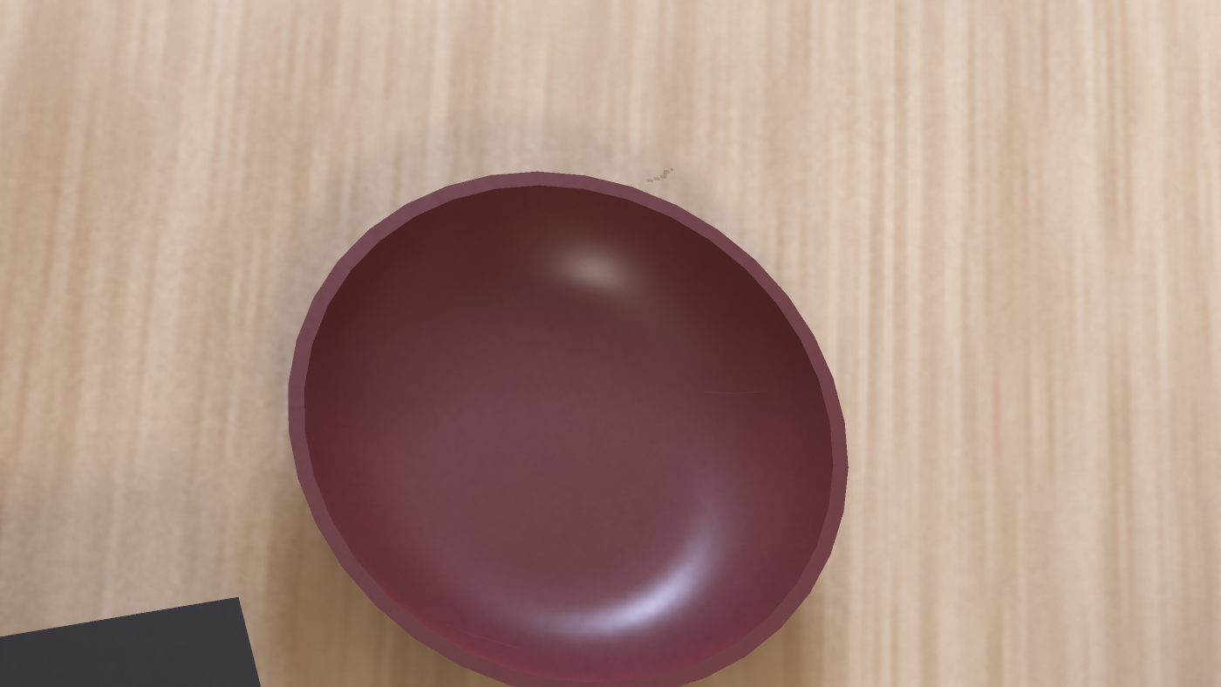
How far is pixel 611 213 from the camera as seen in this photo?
2.339ft

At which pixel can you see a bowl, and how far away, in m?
[567, 433], 0.707 m

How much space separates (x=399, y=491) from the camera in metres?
0.692

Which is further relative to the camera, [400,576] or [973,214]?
[973,214]

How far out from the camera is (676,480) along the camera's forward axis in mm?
708

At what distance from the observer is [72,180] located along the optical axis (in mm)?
708

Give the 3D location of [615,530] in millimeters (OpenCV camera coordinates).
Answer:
(1, 35, 700)

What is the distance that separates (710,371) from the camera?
0.716 m

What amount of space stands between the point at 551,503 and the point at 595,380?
0.092 feet

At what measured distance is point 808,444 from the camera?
2.310 feet

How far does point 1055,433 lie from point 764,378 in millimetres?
66

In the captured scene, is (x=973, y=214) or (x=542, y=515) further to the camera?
(x=973, y=214)

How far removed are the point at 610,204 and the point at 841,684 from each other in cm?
10.2

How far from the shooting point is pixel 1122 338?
0.753 m

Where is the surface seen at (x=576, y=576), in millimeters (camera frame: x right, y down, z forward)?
(-6, 44, 694)

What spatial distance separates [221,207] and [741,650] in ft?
0.439

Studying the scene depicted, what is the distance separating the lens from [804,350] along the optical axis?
2.319ft
